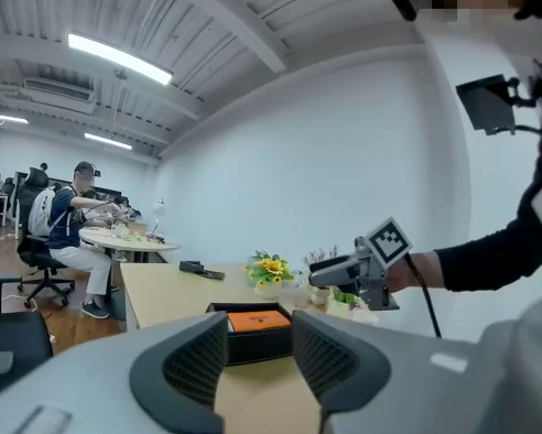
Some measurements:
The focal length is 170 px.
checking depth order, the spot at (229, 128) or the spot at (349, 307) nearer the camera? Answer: the spot at (349, 307)
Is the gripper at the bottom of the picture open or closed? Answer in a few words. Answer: It is open.
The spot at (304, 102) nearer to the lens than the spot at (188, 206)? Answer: yes
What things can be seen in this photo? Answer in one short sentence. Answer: There are gripper jaws, a table with a black box holding an orange item, flowers, a person's arm with a handheld device bearing a square marker, a seated person in a cap, office chairs and ceiling lights.
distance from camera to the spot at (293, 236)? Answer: about 134 cm
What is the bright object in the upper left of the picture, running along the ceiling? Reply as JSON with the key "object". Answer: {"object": "ceiling light"}
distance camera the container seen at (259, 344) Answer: about 30 cm
